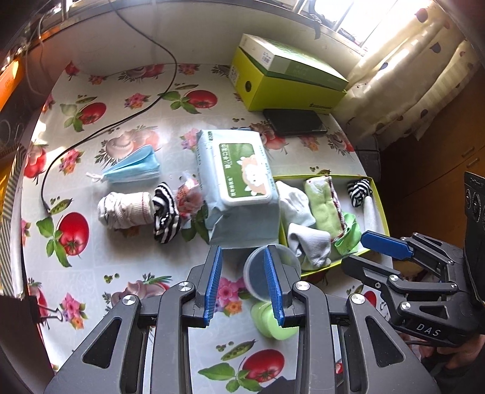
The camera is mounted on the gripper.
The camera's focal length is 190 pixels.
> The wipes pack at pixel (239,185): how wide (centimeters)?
9.3 centimeters.
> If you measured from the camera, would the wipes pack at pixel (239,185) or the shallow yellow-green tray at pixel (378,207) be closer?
The wipes pack.
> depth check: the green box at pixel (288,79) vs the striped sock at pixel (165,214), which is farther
The green box.
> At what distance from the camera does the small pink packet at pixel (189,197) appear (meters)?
0.232 meters.
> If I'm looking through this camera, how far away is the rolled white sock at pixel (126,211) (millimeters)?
197 millimeters.
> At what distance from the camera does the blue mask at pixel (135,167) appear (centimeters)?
23.3 centimeters.
